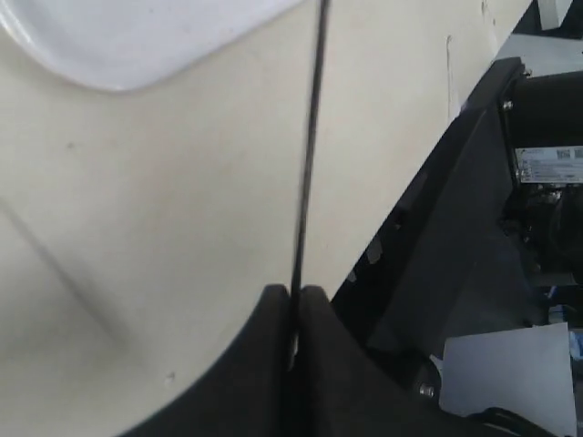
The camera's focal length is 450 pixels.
I want the one farther from the camera, the spot at (370, 269) or the tray located at (138, 37). -> the spot at (370, 269)
Tell me the distance from the viewpoint to the spot at (512, 348). [mm] -> 285 mm
Let me know the depth of the spot at (486, 83). [mm] -> 391 mm
Do you have the skewer in sight? Write 1 for yes and 0 for no. -> 1
